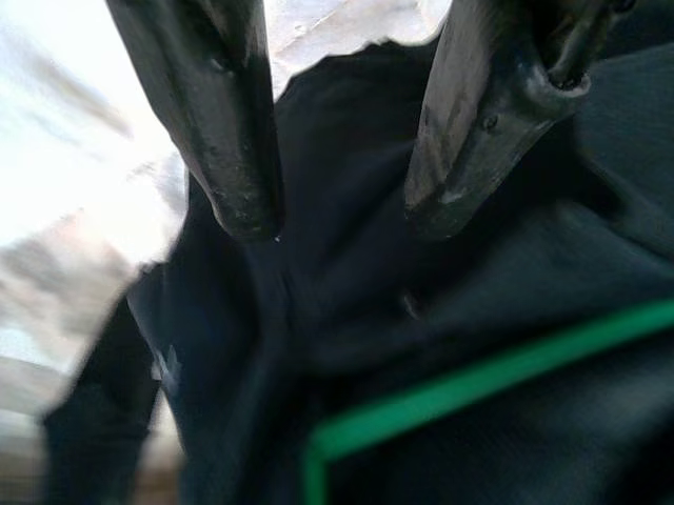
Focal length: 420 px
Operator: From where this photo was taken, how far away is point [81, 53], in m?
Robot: 0.662 meters
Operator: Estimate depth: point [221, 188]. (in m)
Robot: 0.074 meters
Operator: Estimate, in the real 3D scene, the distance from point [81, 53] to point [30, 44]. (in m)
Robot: 0.072 meters
